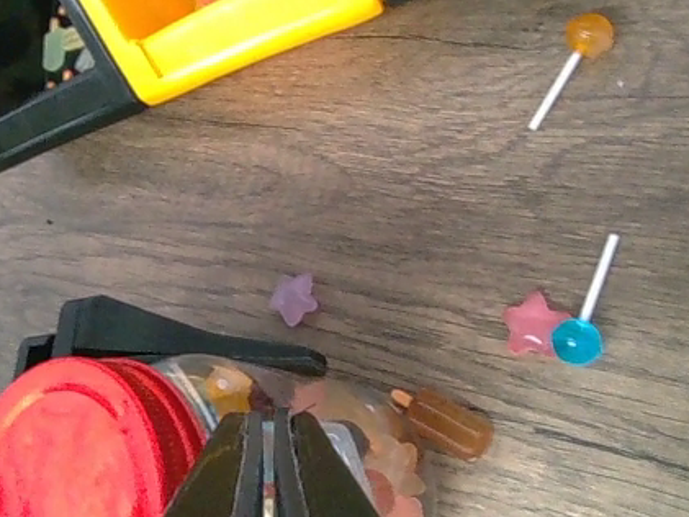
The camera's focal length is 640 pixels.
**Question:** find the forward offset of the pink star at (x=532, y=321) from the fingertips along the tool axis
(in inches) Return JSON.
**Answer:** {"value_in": 4.0}

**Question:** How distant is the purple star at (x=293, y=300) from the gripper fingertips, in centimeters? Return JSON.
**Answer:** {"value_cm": 16.3}

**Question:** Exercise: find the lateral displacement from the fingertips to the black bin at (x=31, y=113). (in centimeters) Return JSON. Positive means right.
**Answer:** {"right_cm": -12.0}

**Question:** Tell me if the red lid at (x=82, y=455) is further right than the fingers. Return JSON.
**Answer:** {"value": false}

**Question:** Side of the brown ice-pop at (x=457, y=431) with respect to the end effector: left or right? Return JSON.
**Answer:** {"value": "right"}

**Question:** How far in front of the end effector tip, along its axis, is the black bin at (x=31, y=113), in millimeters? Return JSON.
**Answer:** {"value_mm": 248}

